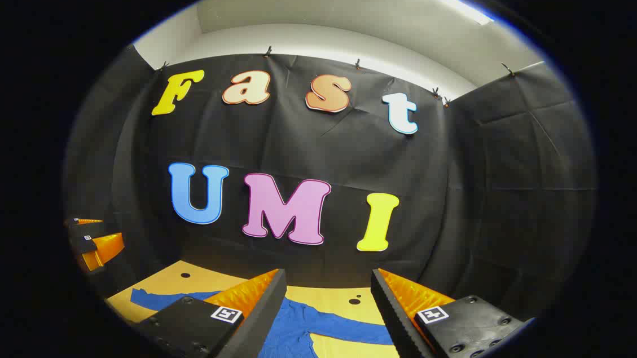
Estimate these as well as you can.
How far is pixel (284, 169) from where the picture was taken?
Looks like 755 mm.

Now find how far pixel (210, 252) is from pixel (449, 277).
Around 1322 mm.

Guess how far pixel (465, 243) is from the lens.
It's roughly 675 mm from the lens.

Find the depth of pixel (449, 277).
Approximately 679 mm.

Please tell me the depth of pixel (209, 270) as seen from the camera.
I'd estimate 743 mm.

